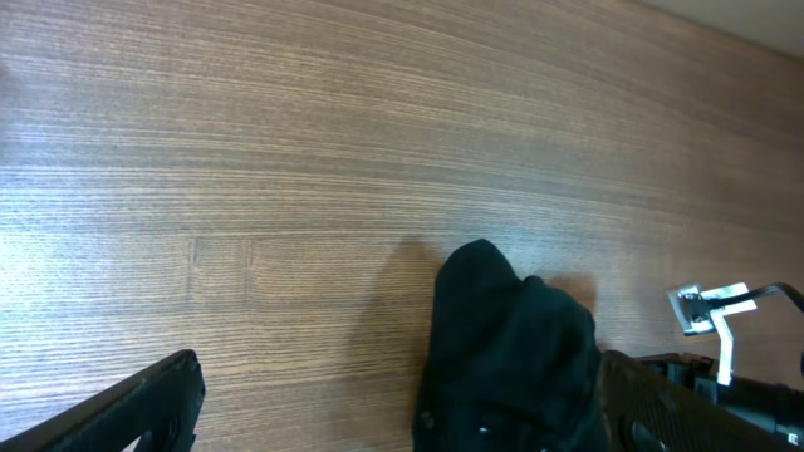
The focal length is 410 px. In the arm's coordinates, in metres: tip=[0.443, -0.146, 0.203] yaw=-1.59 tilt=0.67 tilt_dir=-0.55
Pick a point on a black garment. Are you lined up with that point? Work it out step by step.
Black garment: pixel (506, 399)
Spot straight below the gripper: (289, 304)
Offset right in the picture: about 0.153 m
Offset up in the picture: about -0.069 m
Picture right, in the arm's axes = (cos(yaw), sin(yaw)) = (cos(-1.59), sin(-1.59)) = (-0.019, -1.000)
Picture up, in the arm's axes = (-sin(yaw), cos(yaw)) = (1.000, -0.019)
Move = offset right * picture right + offset up * picture up = 0.153 * (-0.019, -1.000) + (-0.069) * (1.000, -0.019) = (-0.072, -0.152) m
Target = tip + move = (0.443, -0.146) + (-0.072, -0.152) = (0.371, -0.298) m
Length of the move = sqrt((-0.072)^2 + (-0.152)^2) = 0.168 m
Lined up (within 0.02 m)? 0.168 >= 0.02, so no
